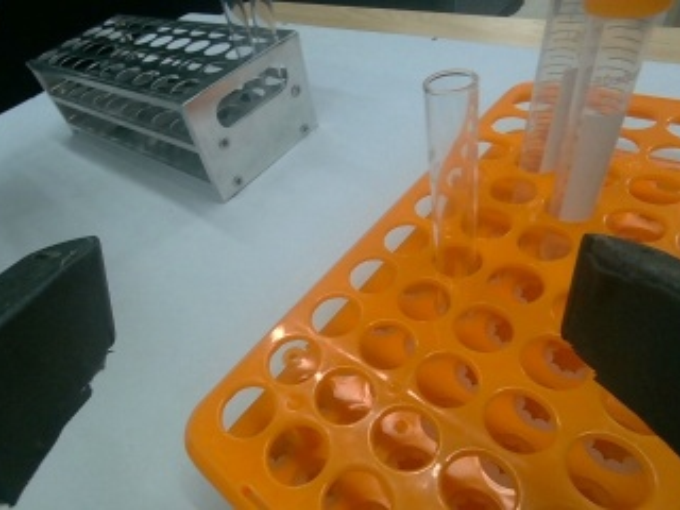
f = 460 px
- From where this photo was taken, how far away is the point at (343, 62) in millimeters? A rough figure will do.
- It's 428 mm away.
- Tell me the distance from the viewpoint to the point at (52, 326). Measure in millimeters. A rough figure will do.
- The depth is 67 mm.
- What's the spatial distance between the point at (343, 62) and the point at (477, 472) in millimeters? A rough figure will do.
- approx 386 mm
